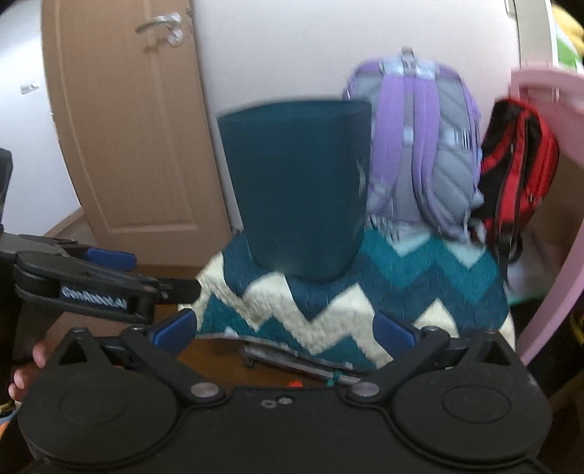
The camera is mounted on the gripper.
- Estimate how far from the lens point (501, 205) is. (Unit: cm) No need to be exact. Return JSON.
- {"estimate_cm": 43}
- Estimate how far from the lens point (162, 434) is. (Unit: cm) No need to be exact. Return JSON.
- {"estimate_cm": 4}
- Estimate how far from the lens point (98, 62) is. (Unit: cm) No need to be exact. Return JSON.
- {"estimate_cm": 64}
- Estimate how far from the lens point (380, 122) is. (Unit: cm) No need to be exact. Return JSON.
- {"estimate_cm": 53}
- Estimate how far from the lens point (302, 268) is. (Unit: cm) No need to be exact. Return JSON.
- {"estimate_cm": 47}
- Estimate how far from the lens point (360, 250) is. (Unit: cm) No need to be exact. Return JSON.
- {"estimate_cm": 54}
